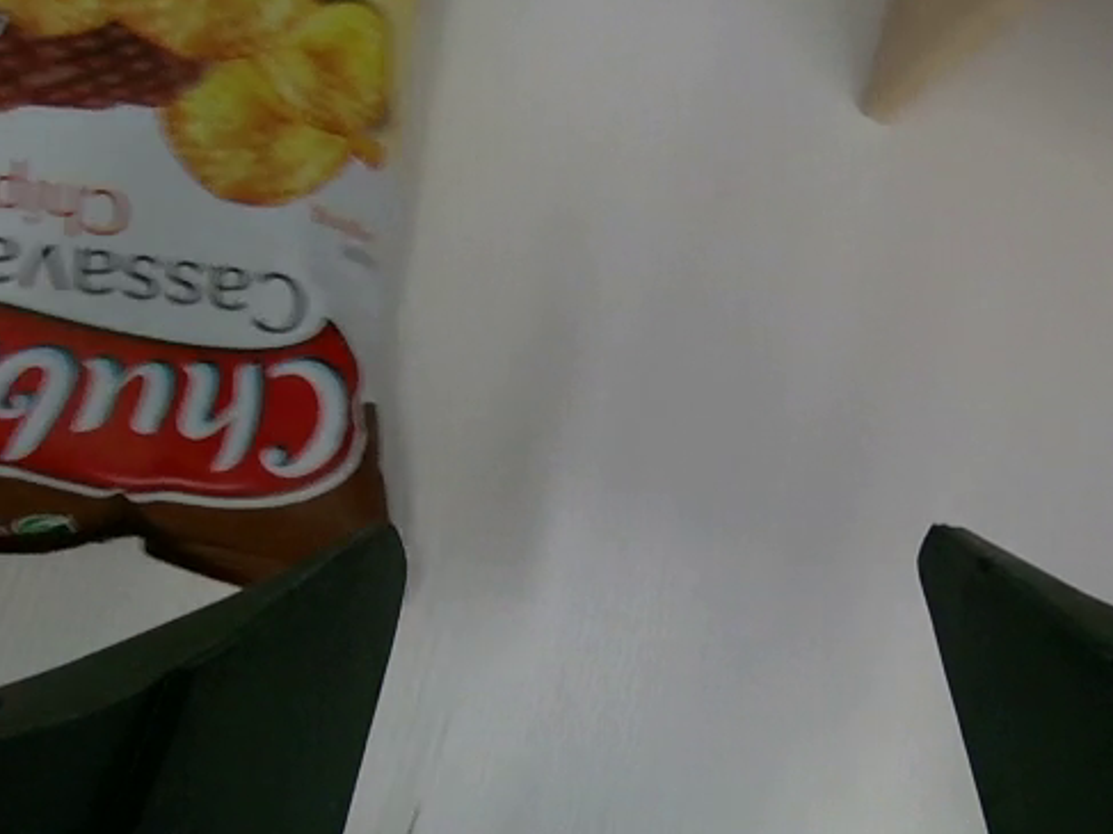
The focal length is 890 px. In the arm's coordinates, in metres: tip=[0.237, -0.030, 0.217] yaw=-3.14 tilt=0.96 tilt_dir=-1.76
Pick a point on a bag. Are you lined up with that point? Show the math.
Bag: pixel (177, 42)
Where the gripper would land if it went straight down: (531, 511)
Error right in the image ≈ -0.115 m
Error up in the image ≈ 0.137 m
Image right, in the arm's axes = (cos(yaw), sin(yaw)) = (cos(-3.14), sin(-3.14)) = (-1.000, -0.002)
Image up, in the arm's axes = (-sin(yaw), cos(yaw)) = (0.002, -1.000)
Move = error right · image right + error up · image up = -0.115 · (-1.000, -0.002) + 0.137 · (0.002, -1.000) = (0.115, -0.137) m
Target = tip + move = (0.237, -0.030) + (0.115, -0.137) = (0.352, -0.167) m
Distance to move = √(0.115² + (-0.137)²) = 0.179 m
Lined up (within 0.02 m)? 0.179 ≥ 0.02, so no
